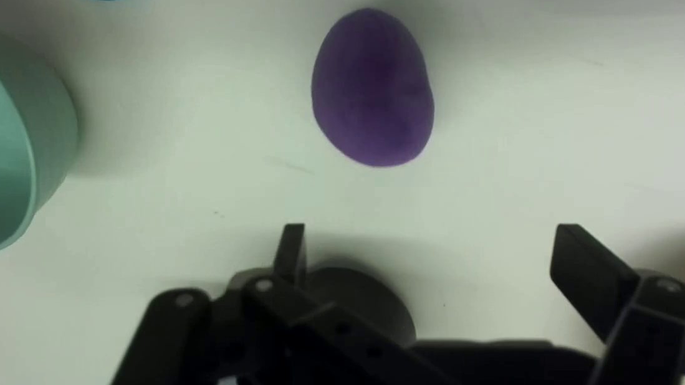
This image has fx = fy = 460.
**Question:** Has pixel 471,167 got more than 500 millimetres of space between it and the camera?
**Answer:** No.

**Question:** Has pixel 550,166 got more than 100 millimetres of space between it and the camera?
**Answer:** Yes.

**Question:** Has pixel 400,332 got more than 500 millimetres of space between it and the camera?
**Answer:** No.

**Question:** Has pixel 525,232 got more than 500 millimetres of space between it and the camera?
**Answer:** No.

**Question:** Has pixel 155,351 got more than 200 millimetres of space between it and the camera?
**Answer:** No.

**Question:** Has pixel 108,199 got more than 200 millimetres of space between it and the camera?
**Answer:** Yes.

